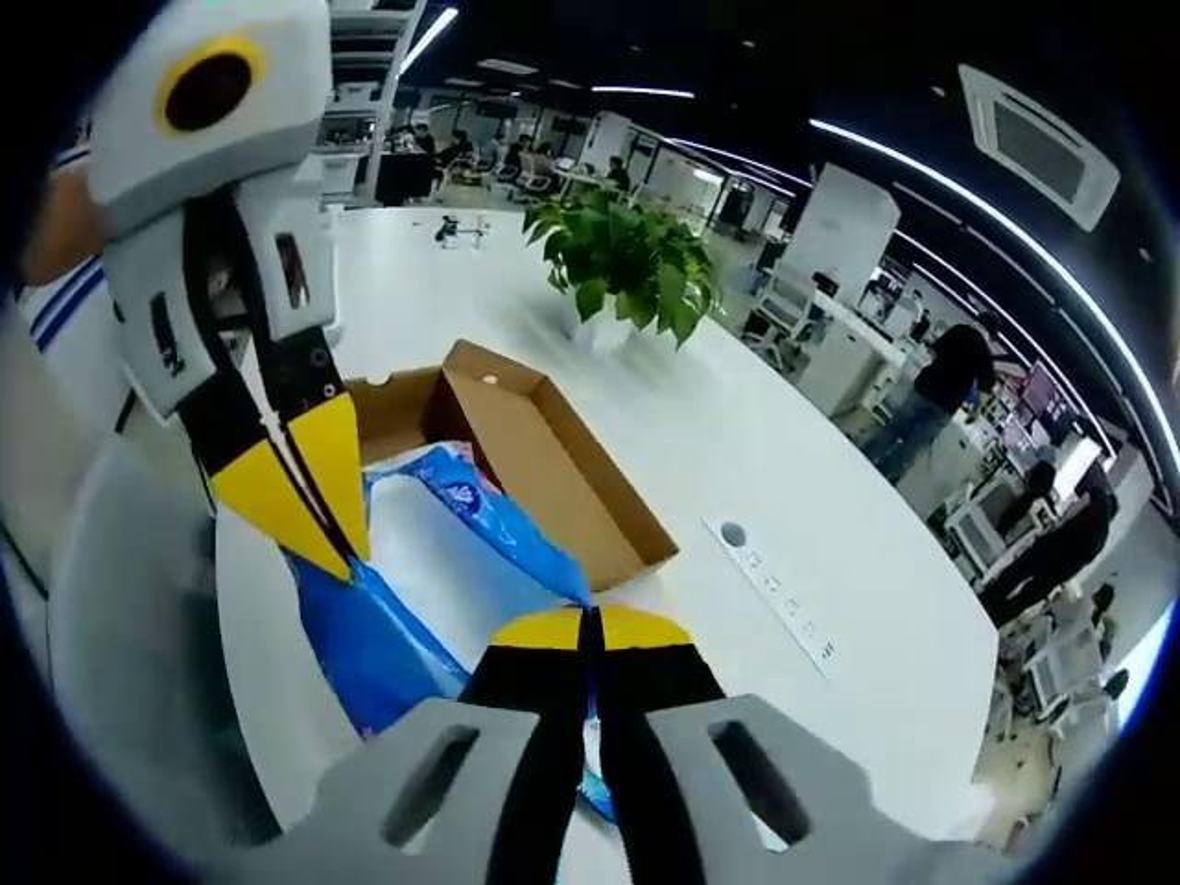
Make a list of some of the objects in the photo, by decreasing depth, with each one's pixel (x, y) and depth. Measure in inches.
office chair: [485, 168]; 197.3 in
office chair: [533, 185]; 186.6 in
office chair: [784, 303]; 110.9 in
green potted plant: [620, 264]; 23.0 in
brown cardboard box: [524, 434]; 17.5 in
white power strip: [780, 596]; 16.7 in

